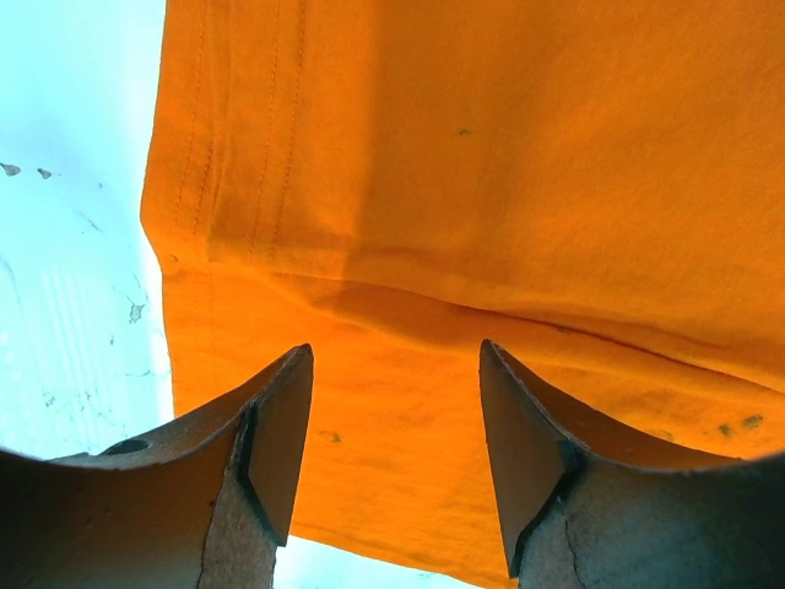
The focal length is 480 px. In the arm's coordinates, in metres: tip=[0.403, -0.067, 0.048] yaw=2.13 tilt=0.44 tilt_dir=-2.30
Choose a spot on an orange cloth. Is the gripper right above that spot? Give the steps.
Orange cloth: pixel (390, 184)
Going straight down, the gripper lands at: (405, 312)
Error right in the picture ≈ -0.005 m
Error up in the picture ≈ 0.045 m
Picture right, in the arm's axes = (cos(yaw), sin(yaw)) = (cos(2.13), sin(2.13)) = (-0.531, 0.848)
Picture up, in the arm's axes = (-sin(yaw), cos(yaw)) = (-0.848, -0.531)
Move = error right × picture right + error up × picture up = -0.005 × (-0.531, 0.848) + 0.045 × (-0.848, -0.531) = (-0.036, -0.028) m
Goal = tip + move = (0.403, -0.067) + (-0.036, -0.028) = (0.367, -0.095) m
Length of the move = √((-0.036)² + (-0.028)²) = 0.046 m
Lined up (within 0.02 m)? 0.046 ≥ 0.02, so no
